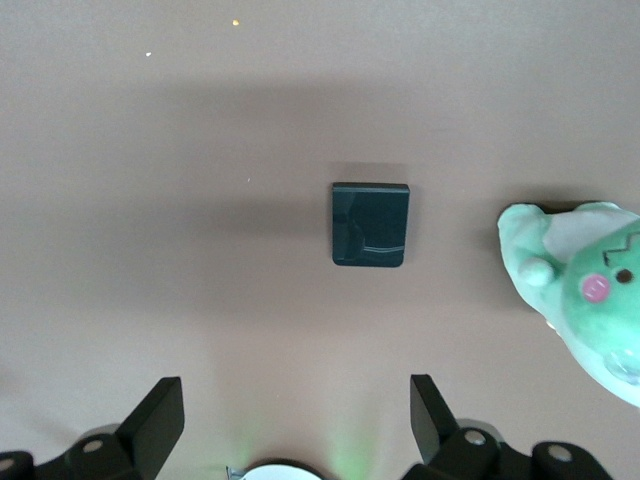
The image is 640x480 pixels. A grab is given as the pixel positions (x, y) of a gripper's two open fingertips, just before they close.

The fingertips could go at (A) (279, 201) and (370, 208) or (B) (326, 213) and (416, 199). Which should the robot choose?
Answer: B

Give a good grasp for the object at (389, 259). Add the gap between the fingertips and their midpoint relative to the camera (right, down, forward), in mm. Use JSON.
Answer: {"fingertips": [[324, 223], [416, 226]], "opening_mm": 90, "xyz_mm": [47, -16, 381]}

